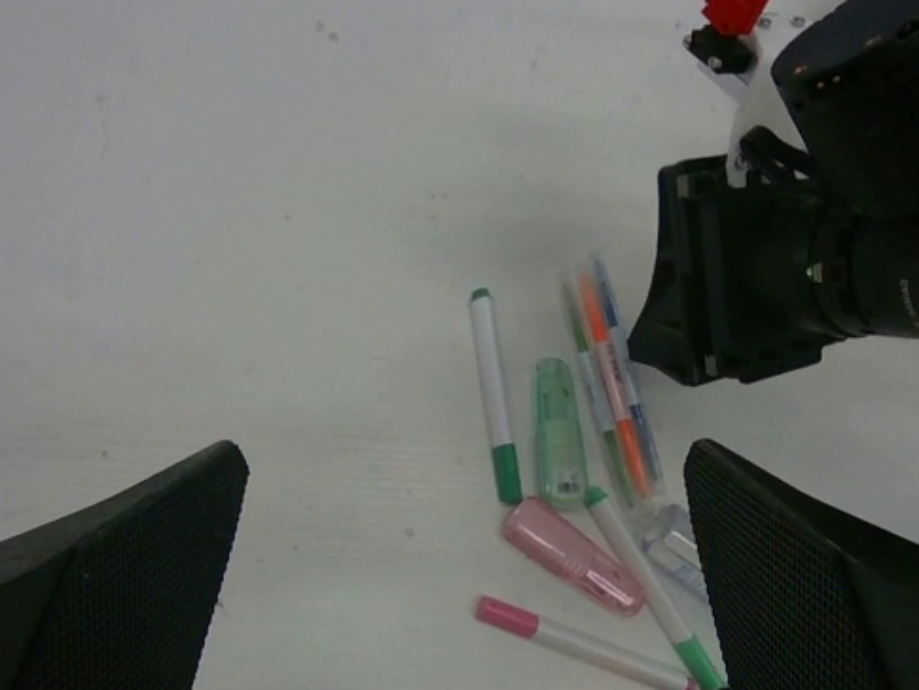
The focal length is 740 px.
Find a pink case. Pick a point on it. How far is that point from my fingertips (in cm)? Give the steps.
Where the fingertips would meet: pixel (456, 497), depth: about 14.8 cm
Pink case: pixel (537, 529), depth: about 38.5 cm
Forward = object depth - fingertip depth = 38.5 - 14.8 = 23.7 cm
Right of the fingertips: about 2.9 cm
Down from the fingertips: about 5.6 cm
Straight-line distance = sqrt(forward^2 + right^2 + down^2) = sqrt(23.7^2 + 2.9^2 + 5.6^2) = 24.5 cm
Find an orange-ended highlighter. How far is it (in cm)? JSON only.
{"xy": [605, 351], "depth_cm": 43.5}
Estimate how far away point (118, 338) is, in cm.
37.4
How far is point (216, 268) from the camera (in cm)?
39.8
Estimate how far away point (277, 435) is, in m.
0.379
